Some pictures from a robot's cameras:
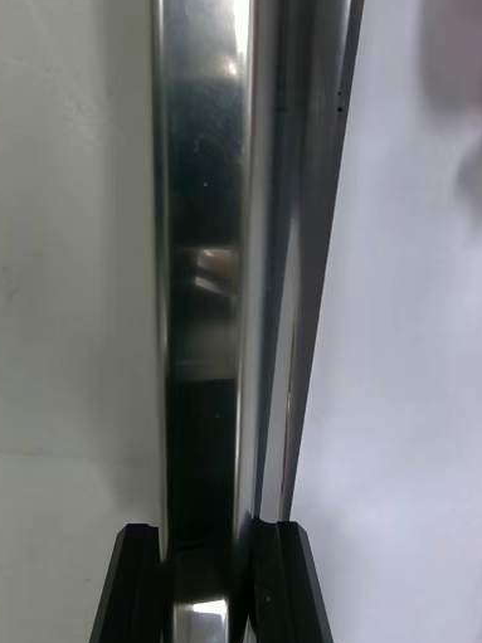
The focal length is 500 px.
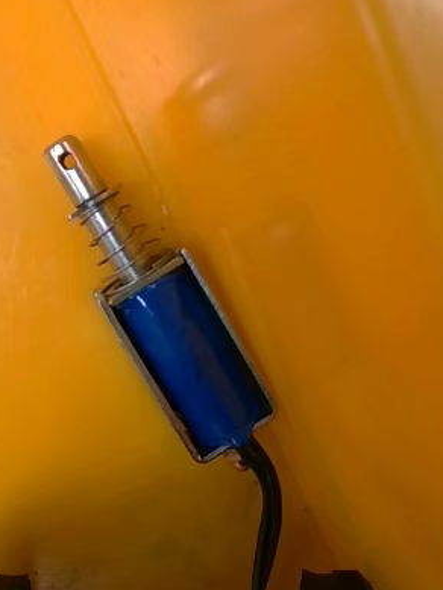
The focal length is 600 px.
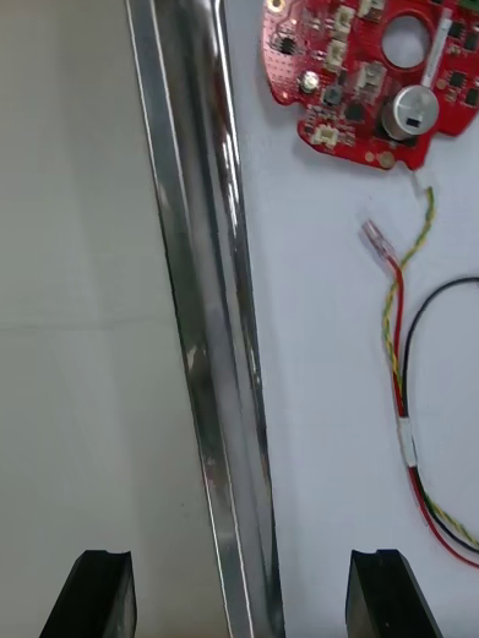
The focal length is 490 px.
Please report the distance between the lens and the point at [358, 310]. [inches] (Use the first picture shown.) Roughly 4 in.
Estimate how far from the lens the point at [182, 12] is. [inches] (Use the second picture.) Roughly 4 in.
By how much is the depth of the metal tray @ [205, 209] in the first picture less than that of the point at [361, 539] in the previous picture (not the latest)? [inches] 2 in.
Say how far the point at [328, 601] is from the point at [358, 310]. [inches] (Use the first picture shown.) Roughly 3 in.
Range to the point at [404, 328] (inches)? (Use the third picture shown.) Roughly 8 in.
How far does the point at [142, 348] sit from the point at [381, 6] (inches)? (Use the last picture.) Roughly 7 in.
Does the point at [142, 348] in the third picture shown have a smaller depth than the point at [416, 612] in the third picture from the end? No.
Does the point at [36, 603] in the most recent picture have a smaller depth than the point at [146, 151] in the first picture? No.
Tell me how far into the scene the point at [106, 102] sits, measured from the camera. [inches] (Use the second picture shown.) Roughly 4 in.
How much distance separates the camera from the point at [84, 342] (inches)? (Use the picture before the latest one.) Roughly 4 in.
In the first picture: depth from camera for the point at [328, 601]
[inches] Roughly 5 in.
